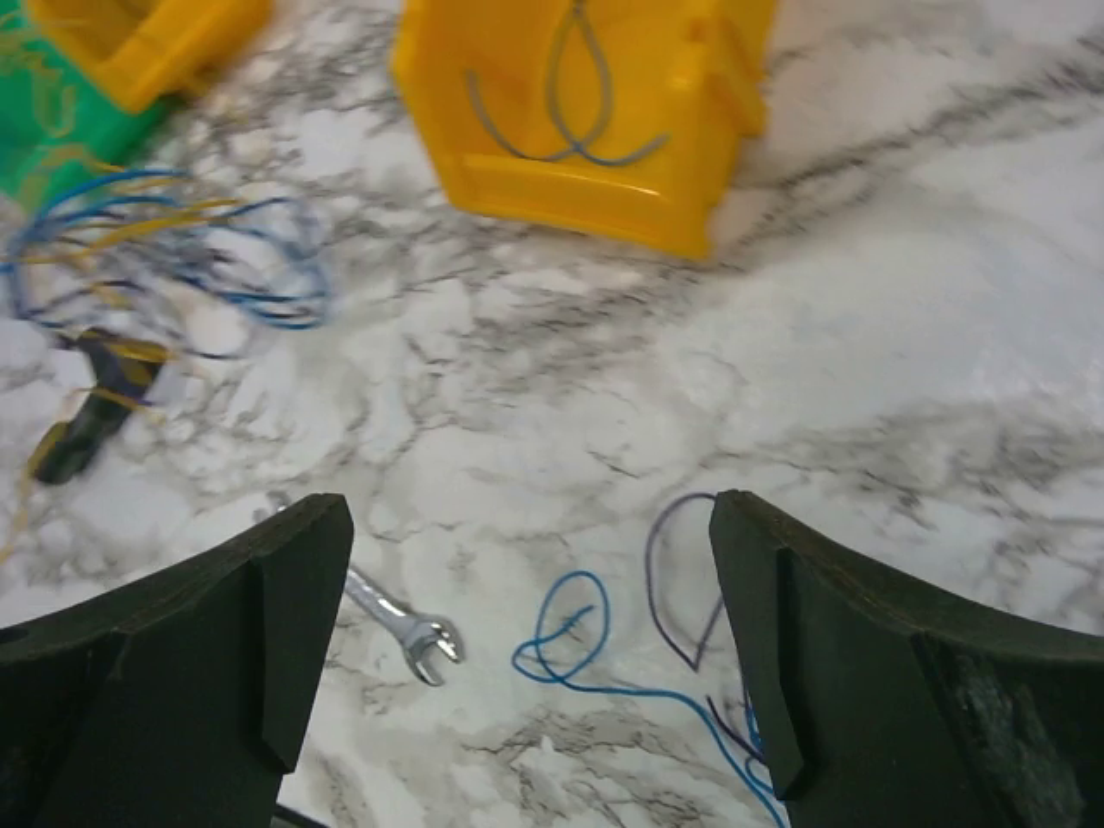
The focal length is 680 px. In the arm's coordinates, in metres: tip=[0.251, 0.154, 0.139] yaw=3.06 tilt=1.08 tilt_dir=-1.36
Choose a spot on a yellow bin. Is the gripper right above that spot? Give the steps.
Yellow bin: pixel (683, 59)
Spot straight below the gripper: (700, 504)
Offset right in the picture ~ 0.026 m (as if seen from straight overhead; perspective puts the point's pixel left of the landing spot)
Offset up in the picture ~ 0.126 m
Picture right, in the arm's axes = (cos(yaw), sin(yaw)) = (cos(3.06), sin(3.06)) = (-0.997, 0.082)
Picture up, in the arm's axes = (-sin(yaw), cos(yaw)) = (-0.082, -0.997)
Move = offset right * picture right + offset up * picture up = 0.026 * (-0.997, 0.082) + 0.126 * (-0.082, -0.997) = (-0.036, -0.123) m
New position = tip + move = (0.251, 0.154) + (-0.036, -0.123) = (0.215, 0.031) m
Distance to move = sqrt((-0.036)**2 + (-0.123)**2) = 0.128 m
Lined up (within 0.02 m)? 0.128 >= 0.02, so no
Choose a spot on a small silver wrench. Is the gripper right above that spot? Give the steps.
Small silver wrench: pixel (416, 630)
Spot straight below the gripper: (700, 504)
Offset right in the picture ~ -0.137 m
Offset up in the picture ~ -0.057 m
Picture right, in the arm's axes = (cos(yaw), sin(yaw)) = (cos(3.06), sin(3.06)) = (-0.997, 0.082)
Picture up, in the arm's axes = (-sin(yaw), cos(yaw)) = (-0.082, -0.997)
Move = offset right * picture right + offset up * picture up = -0.137 * (-0.997, 0.082) + (-0.057) * (-0.082, -0.997) = (0.141, 0.046) m
New position = tip + move = (0.251, 0.154) + (0.141, 0.046) = (0.392, 0.200) m
Distance to move = sqrt(0.141**2 + 0.046**2) = 0.148 m
Lined up (within 0.02 m)? 0.148 >= 0.02, so no
